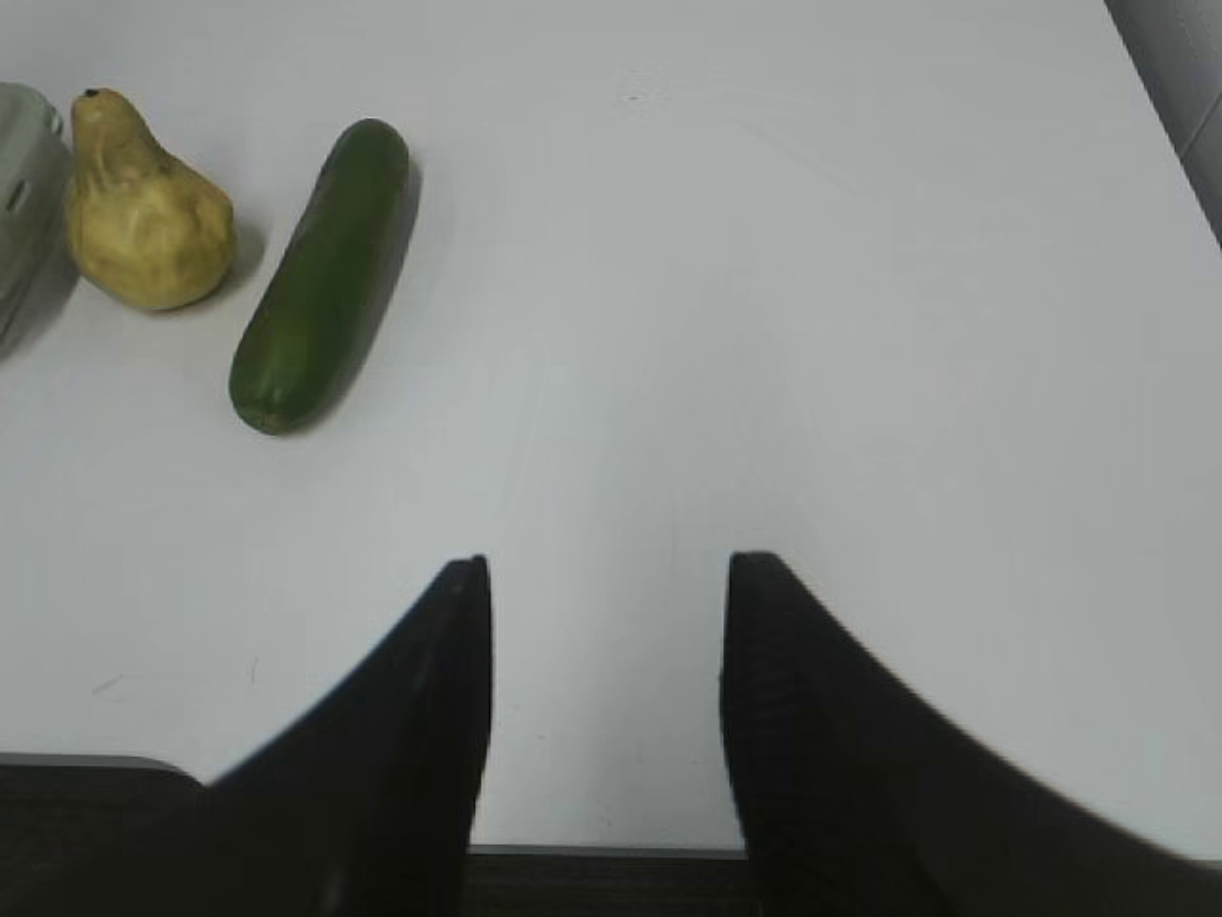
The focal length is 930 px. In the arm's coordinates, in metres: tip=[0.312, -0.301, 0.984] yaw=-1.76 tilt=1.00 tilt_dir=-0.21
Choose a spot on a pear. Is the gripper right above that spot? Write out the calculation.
Pear: at (144, 209)
Where the gripper would land: (578, 866)
Gap right in the image ≈ -0.180 m
Gap up in the image ≈ 0.244 m
Image right, in the arm's axes = (cos(yaw), sin(yaw)) = (cos(-1.76), sin(-1.76)) = (-0.188, -0.982)
Image up, in the arm's axes = (-sin(yaw), cos(yaw)) = (0.982, -0.188)
Move = gap right × image right + gap up × image up = -0.180 × (-0.188, -0.982) + 0.244 × (0.982, -0.188) = (0.273, 0.131) m
Goal = tip + move = (0.312, -0.301) + (0.273, 0.131) = (0.585, -0.170) m
Distance to move = √(0.273² + 0.131²) = 0.303 m
Lined up (within 0.02 m)? 0.303 ≥ 0.02, so no
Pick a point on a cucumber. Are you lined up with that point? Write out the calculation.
Cucumber: at (319, 274)
Where the gripper would land: (578, 866)
Gap right in the image ≈ -0.109 m
Gap up in the image ≈ 0.224 m
Image right, in the arm's axes = (cos(yaw), sin(yaw)) = (cos(-1.76), sin(-1.76)) = (-0.188, -0.982)
Image up, in the arm's axes = (-sin(yaw), cos(yaw)) = (0.982, -0.188)
Move = gap right × image right + gap up × image up = -0.109 × (-0.188, -0.982) + 0.224 × (0.982, -0.188) = (0.240, 0.065) m
Goal = tip + move = (0.312, -0.301) + (0.240, 0.065) = (0.552, -0.236) m
Distance to move = √(0.240² + 0.065²) = 0.249 m
Lined up (within 0.02 m)? 0.249 ≥ 0.02, so no
